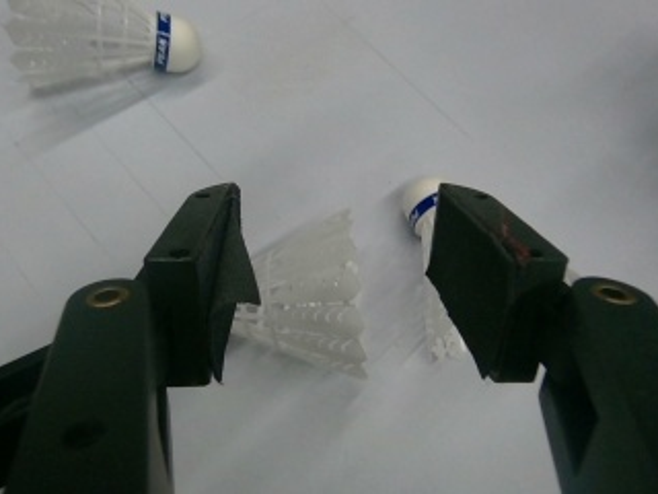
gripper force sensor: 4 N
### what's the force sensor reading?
4 N

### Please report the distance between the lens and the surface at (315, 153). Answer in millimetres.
225 mm

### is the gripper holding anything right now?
no, it doesn't look like it

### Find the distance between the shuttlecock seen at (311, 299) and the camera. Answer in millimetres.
149 mm

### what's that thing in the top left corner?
a white shuttlecock with a blue band

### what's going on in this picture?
a robot gripper with two dark jaws is open above a white surface with some white shuttlecocks lying on it.

